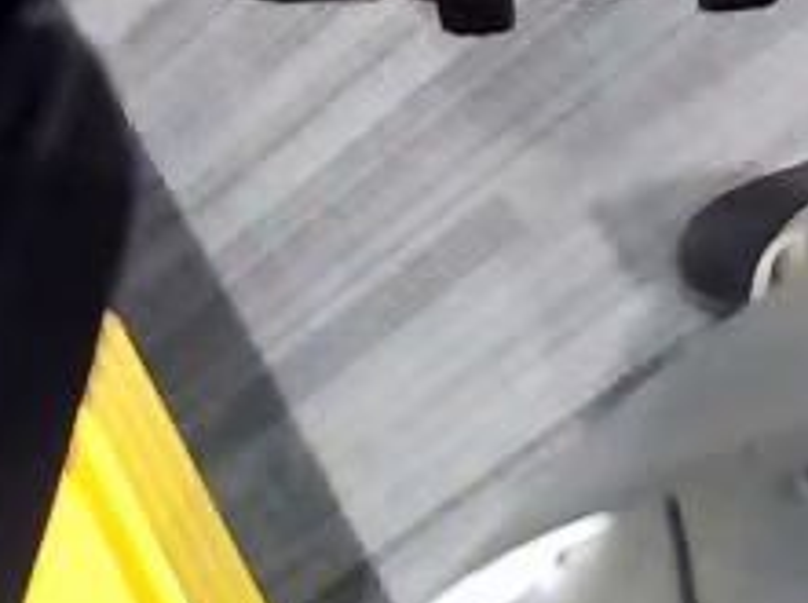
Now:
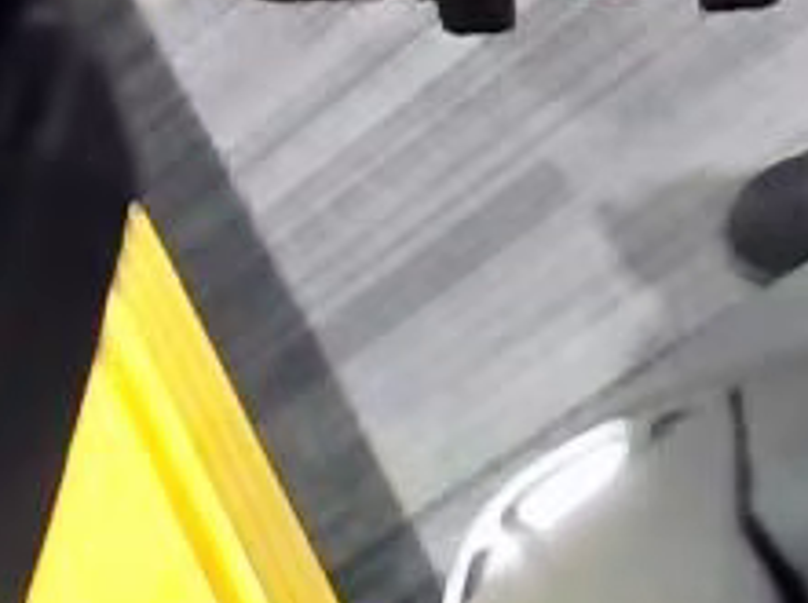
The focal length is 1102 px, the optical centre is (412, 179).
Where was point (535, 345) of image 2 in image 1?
[490, 380]
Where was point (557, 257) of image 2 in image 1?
[513, 289]
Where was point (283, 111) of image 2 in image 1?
[236, 149]
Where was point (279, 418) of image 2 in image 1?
[230, 465]
